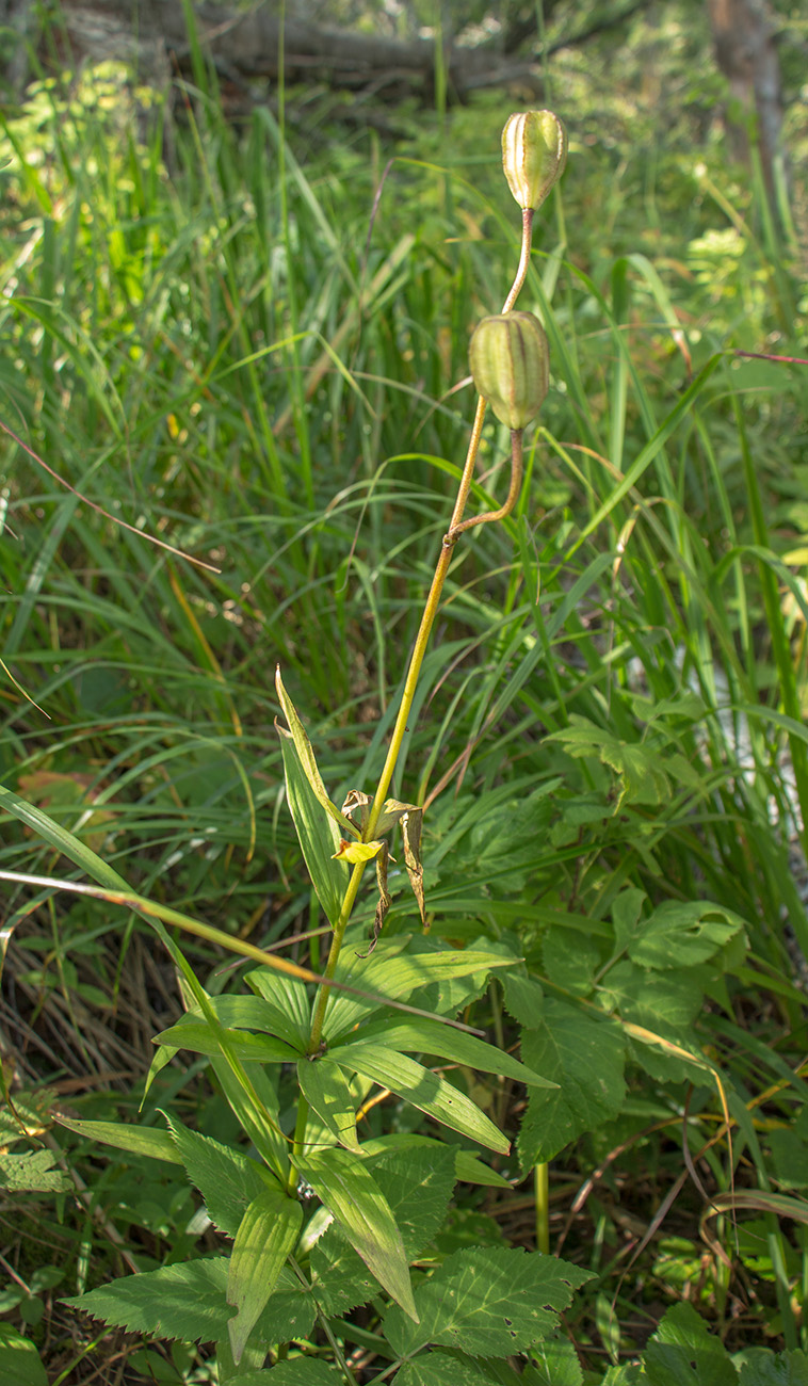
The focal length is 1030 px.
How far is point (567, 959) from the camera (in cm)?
44.2
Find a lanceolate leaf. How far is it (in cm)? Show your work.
Position in the image: (448, 1048)
Edges: (365, 1026), (553, 1084)
Apparent span = sqrt((553 - 365)^2 + (1084 - 1026)^2) = 197 px
Real span: about 6.6 cm
Distance = focal length * real span / apparent span = 1030 * 6.6 / 197 = 34.5 cm
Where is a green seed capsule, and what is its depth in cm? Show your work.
Position in the image: (511, 366)
Edges: (503, 313), (518, 428)
Apparent span = sqrt((518 - 503)^2 + (428 - 313)^2) = 116 px
Real span: about 3.0 cm
Distance = focal length * real span / apparent span = 1030 * 3.0 / 116 = 26.6 cm
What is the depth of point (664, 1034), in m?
0.419
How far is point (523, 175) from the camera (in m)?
0.287
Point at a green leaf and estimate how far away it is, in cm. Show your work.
Position in the image: (194, 1303)
Edges: (64, 1301), (313, 1311)
Apparent span = sqrt((313 - 64)^2 + (1311 - 1301)^2) = 249 px
Real span: about 8.3 cm
Distance = focal length * real span / apparent span = 1030 * 8.3 / 249 = 34.3 cm
